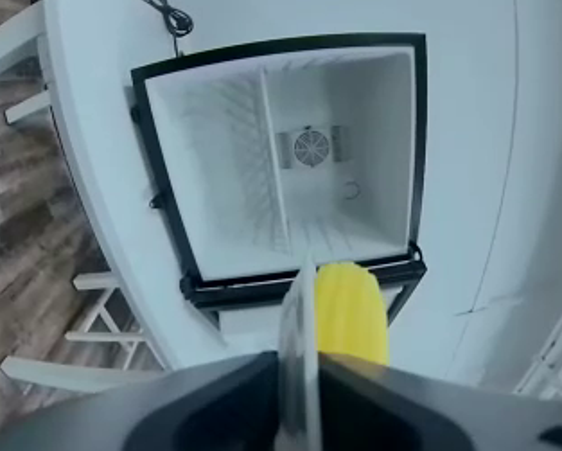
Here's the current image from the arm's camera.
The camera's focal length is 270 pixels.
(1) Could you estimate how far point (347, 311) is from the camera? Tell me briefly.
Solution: Somewhere near 0.144 m.
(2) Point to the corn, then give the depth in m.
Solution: (352, 309), 0.145 m
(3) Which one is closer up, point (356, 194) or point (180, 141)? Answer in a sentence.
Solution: It's point (180, 141).
